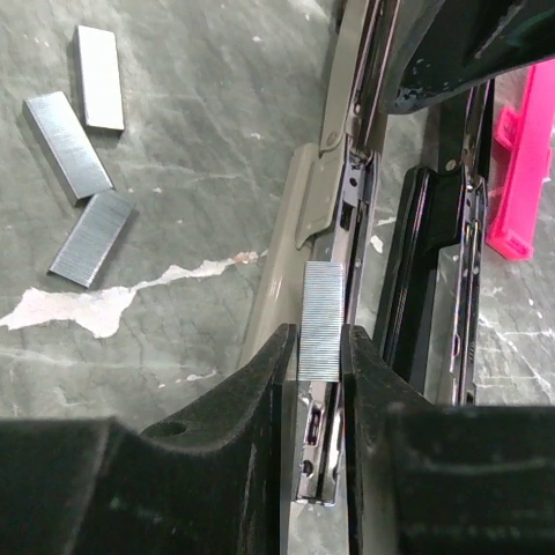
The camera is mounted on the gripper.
Looking through the camera, the strip located at column 75, row 164 is about 16 cm away.
The estimated length of the strip located at column 75, row 164 is 3 cm.
